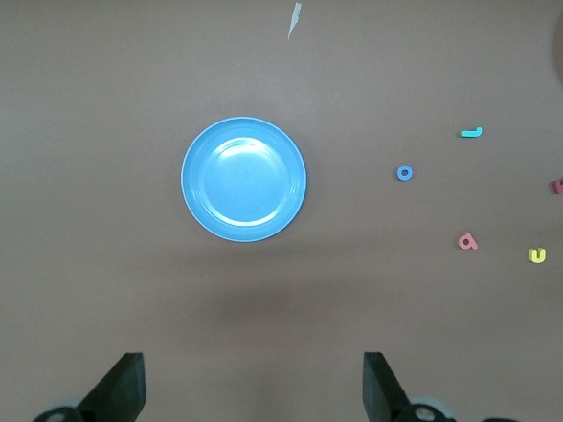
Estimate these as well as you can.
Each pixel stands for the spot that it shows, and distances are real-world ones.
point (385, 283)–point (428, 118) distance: 0.284 m
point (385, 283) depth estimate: 0.639 m
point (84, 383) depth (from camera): 0.658 m
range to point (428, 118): 0.602 m
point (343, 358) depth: 0.656 m
